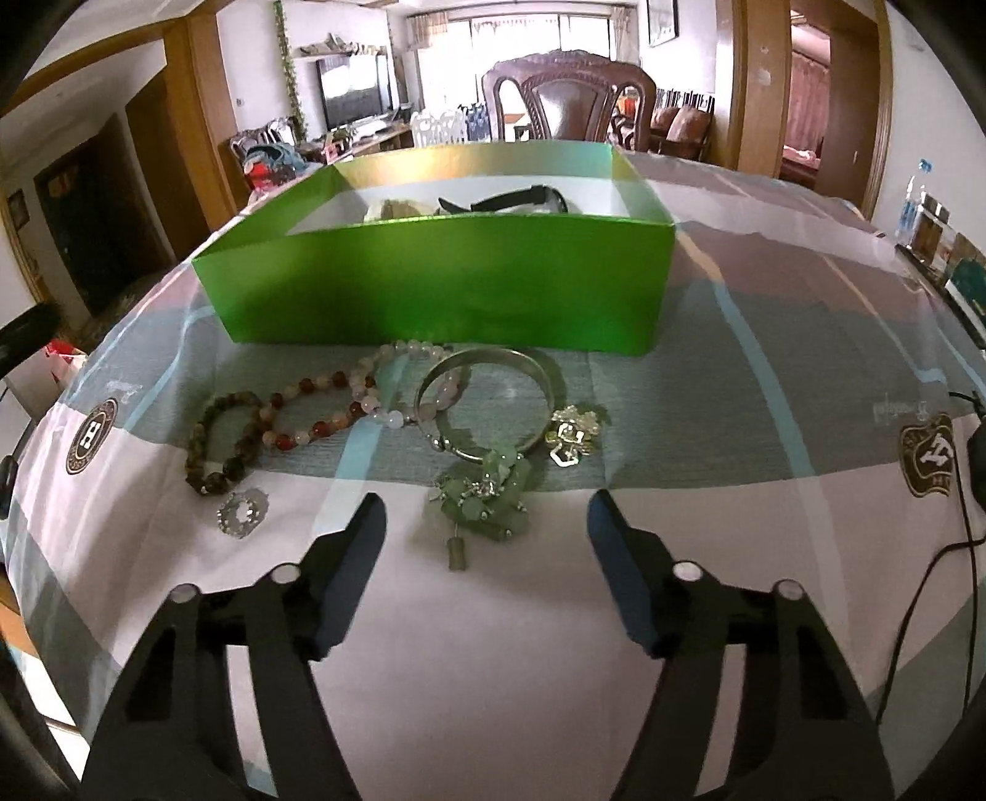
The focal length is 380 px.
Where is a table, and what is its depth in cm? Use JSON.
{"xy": [770, 369], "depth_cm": 17.3}
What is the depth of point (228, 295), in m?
0.191
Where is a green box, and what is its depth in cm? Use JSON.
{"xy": [444, 289], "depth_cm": 17.3}
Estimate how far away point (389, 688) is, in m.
0.095
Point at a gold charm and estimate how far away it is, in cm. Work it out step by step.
Position in the image: (569, 434)
Edge pixels: (564, 467), (579, 408)
Size in the image = √((579 − 564)² + (467 − 408)²) = 61 px
Actual size ≈ 2.5 cm
Distance from the camera = focal length × actual size / size in the image = 380 × 2.5 / 61 = 15.6 cm
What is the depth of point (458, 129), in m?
3.775
